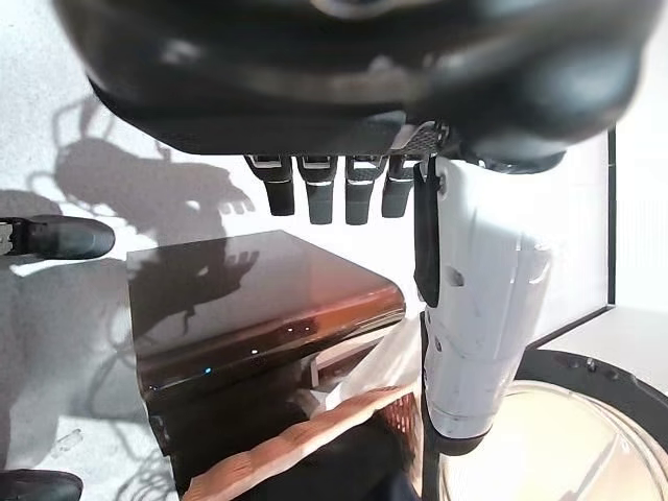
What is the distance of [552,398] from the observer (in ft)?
1.541

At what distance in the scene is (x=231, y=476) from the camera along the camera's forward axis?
0.865 feet

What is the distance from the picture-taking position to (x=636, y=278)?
1.429 meters

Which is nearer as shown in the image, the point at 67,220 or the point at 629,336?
the point at 67,220

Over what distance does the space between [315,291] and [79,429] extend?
451mm

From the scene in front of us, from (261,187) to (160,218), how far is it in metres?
0.185

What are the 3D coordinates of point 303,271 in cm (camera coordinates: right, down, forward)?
(-5.1, 3.5, 43.3)

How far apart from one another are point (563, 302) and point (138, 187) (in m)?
1.485

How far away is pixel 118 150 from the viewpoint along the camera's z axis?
51.3 centimetres

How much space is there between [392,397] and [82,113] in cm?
57.5

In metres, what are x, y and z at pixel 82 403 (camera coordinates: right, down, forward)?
(-0.394, 0.242, 0.502)

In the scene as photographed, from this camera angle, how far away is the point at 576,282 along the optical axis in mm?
1377

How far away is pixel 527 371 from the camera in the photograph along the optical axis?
1.712ft

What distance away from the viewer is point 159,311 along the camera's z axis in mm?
328

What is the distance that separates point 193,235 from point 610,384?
0.677m

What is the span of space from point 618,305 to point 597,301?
3.88 inches

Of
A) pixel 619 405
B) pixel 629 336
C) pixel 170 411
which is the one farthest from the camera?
pixel 629 336

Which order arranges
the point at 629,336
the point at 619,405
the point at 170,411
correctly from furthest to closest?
the point at 629,336 → the point at 619,405 → the point at 170,411

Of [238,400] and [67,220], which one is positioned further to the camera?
[67,220]

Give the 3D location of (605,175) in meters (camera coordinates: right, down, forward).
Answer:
(1.116, -0.291, 1.390)

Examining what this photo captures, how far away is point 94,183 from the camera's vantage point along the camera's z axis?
0.499 metres

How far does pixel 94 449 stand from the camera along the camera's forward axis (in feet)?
1.674

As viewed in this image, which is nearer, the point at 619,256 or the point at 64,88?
the point at 64,88
